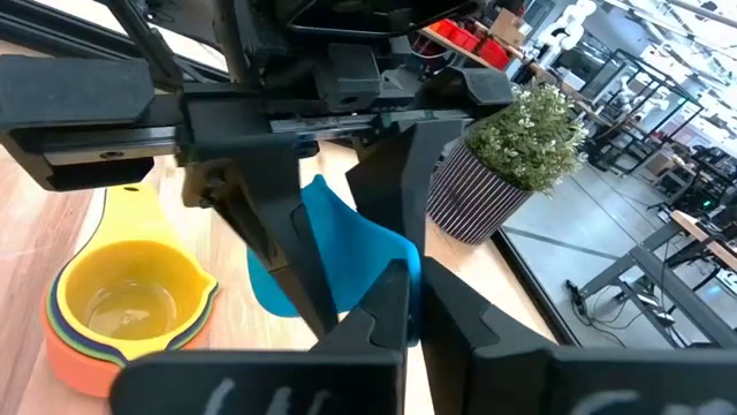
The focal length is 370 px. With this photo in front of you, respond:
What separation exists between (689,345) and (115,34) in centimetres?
302.3

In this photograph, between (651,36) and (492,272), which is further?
(651,36)

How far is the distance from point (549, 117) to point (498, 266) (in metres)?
0.23

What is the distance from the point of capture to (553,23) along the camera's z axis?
313.9 cm

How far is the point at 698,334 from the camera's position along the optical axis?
2257mm

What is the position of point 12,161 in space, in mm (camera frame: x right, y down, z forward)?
(-280, -37, 288)

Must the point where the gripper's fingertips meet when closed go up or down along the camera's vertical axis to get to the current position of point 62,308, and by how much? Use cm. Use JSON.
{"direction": "down", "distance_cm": 3.0}

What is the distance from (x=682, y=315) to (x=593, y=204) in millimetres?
2378

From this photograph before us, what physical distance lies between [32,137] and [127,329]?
0.567 ft

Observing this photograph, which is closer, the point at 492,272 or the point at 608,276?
the point at 492,272

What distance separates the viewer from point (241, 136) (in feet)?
0.36

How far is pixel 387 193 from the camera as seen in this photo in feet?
0.51

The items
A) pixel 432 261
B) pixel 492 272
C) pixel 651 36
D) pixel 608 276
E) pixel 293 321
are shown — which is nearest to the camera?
pixel 432 261

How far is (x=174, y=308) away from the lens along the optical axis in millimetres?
236

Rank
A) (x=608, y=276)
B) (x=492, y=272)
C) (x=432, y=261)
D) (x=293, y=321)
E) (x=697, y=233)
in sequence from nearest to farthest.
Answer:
(x=432, y=261) < (x=293, y=321) < (x=492, y=272) < (x=697, y=233) < (x=608, y=276)

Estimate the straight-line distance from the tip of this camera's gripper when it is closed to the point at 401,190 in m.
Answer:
0.05

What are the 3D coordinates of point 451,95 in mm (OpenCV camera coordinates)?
(36, -51, 164)

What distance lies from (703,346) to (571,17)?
100.98 inches

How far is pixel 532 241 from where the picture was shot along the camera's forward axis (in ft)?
9.47

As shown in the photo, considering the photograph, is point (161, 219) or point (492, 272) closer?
point (161, 219)

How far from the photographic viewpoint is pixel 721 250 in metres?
2.06

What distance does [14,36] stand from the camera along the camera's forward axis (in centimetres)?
37.9

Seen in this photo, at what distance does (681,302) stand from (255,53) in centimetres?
283.2

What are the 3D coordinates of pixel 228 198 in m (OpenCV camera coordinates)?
(-0.053, -0.004, 0.139)

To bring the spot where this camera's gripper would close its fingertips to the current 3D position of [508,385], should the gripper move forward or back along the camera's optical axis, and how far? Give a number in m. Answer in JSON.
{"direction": "back", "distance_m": 0.064}

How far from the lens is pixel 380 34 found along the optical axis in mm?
134

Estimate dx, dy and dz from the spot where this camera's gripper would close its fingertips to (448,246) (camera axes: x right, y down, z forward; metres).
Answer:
(0.101, 0.034, 0.420)
